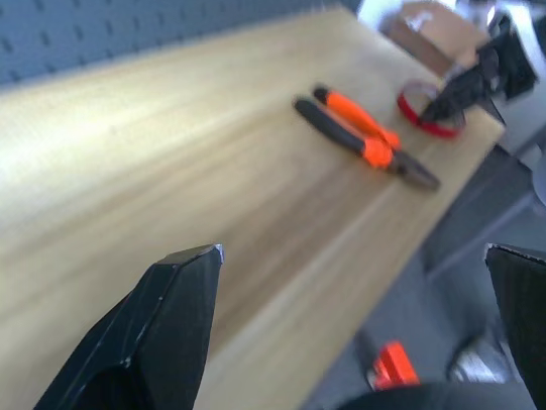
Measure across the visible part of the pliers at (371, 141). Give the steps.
True size ≈ 14.8 cm
Endpoints: (317, 102), (436, 188)
Size in pixels = √((436 − 317)² + (188 − 102)²) = 147 px
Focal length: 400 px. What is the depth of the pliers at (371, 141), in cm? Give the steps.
Distance = focal length × true size ÷ size in pixels = 400 × 14.8 ÷ 147 = 40.3 cm
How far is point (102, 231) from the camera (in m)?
0.24
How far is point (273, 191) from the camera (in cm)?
30.8
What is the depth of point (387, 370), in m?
0.89
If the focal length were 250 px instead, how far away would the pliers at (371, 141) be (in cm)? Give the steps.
Distance = focal length × true size ÷ size in pixels = 250 × 14.8 ÷ 147 = 25.2 cm
